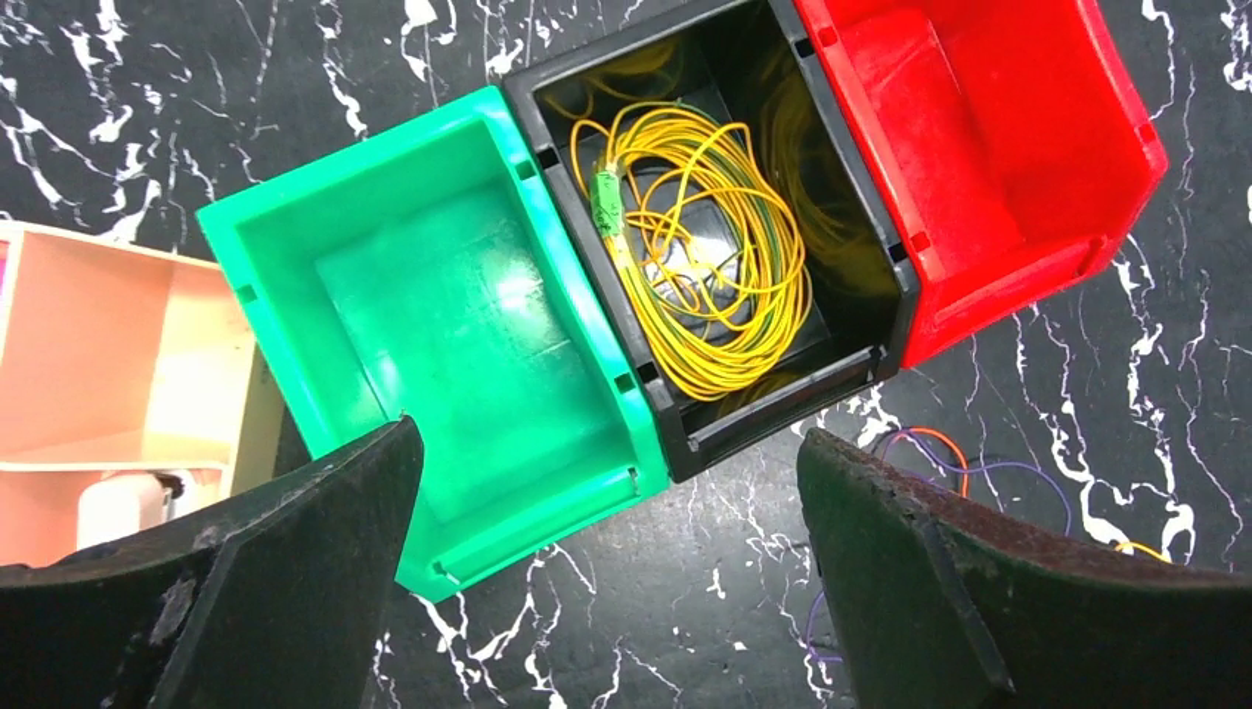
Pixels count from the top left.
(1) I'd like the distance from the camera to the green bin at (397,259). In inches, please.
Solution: Close to 12.1 in.
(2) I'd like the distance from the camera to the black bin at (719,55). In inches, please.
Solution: Close to 11.3 in.
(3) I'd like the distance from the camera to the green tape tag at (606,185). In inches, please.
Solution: Close to 10.6 in.
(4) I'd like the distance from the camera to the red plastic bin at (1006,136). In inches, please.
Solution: Close to 12.4 in.
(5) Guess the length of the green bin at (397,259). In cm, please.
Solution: I'd guess 17.8 cm.
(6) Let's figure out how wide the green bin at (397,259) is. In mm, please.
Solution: My estimate is 119 mm.
